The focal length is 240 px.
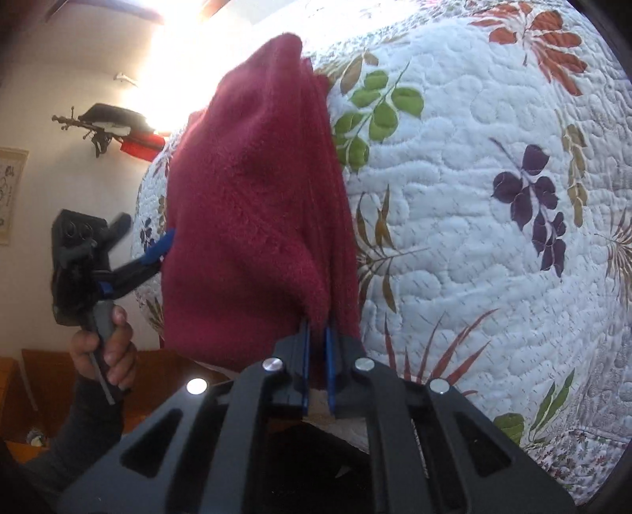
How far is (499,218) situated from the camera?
9.4cm

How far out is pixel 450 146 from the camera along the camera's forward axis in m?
0.100

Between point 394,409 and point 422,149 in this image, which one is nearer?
point 394,409

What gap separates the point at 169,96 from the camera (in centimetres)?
170.5

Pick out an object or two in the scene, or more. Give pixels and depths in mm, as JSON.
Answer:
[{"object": "floral quilt", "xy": [474, 197], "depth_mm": 98}]

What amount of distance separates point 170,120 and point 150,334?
226.9 centimetres

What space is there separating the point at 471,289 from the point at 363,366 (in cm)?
6.7

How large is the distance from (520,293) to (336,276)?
10.5 centimetres

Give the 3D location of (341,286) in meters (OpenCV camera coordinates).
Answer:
(0.012, 0.015, 0.134)

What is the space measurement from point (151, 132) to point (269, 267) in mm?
2417

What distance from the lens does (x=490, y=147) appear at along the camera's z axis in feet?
0.303

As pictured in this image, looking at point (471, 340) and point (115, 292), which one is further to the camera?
point (115, 292)

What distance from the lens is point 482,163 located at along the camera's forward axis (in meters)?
0.095

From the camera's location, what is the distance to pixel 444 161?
4.04 inches

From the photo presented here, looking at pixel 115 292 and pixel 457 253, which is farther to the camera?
pixel 115 292

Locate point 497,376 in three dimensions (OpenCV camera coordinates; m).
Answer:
(0.097, 0.064, 0.093)

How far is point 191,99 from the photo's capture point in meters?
1.851

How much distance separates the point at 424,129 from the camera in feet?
0.347
